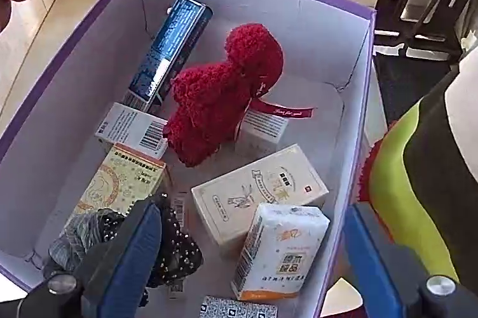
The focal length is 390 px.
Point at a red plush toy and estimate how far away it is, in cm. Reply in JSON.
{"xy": [213, 96], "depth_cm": 31.8}
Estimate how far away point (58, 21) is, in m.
1.08
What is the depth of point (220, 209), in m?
0.29
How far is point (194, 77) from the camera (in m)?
0.31
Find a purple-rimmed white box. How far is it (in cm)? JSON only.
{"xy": [47, 155], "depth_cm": 29.6}
